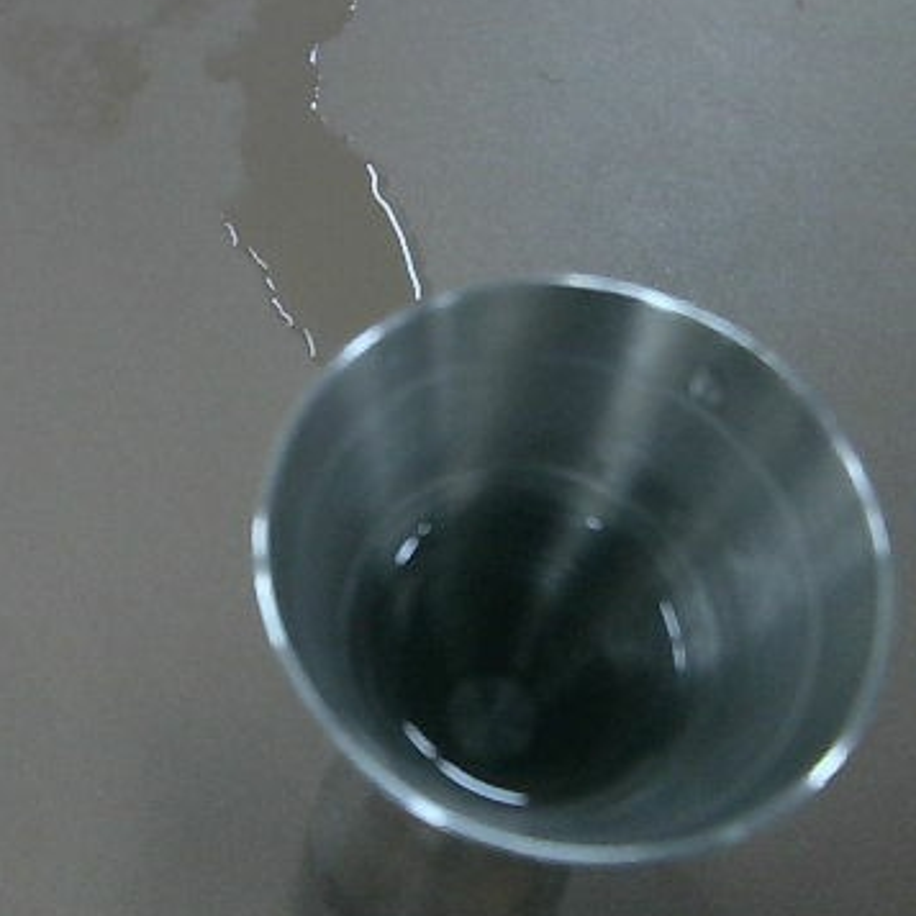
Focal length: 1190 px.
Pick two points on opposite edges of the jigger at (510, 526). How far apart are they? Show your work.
Real size ≈ 4.5 cm
Endpoints: (398, 314), (685, 855)
Apparent size = √((685 - 398)² + (855 - 314)²) = 612 px
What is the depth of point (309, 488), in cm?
9.5
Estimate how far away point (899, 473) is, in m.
0.227
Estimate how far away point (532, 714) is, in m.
0.127
